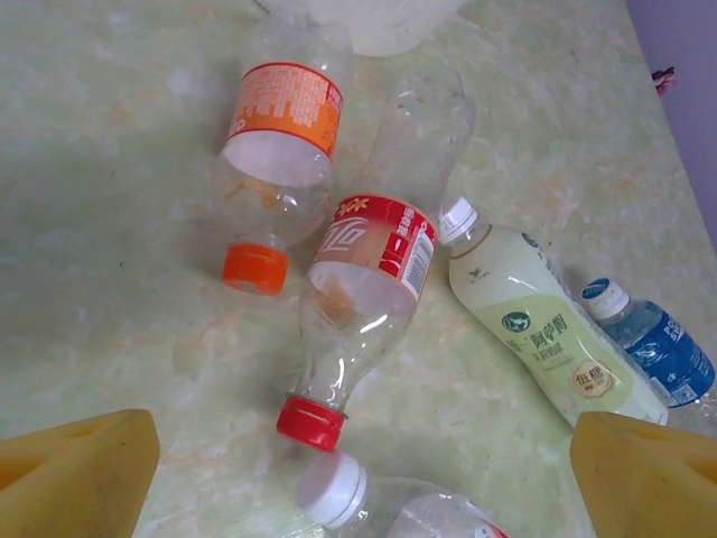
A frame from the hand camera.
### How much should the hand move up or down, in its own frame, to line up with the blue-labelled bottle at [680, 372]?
down by 0.166m

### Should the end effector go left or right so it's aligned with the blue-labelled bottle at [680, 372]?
right

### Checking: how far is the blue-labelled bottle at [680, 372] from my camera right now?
0.343m

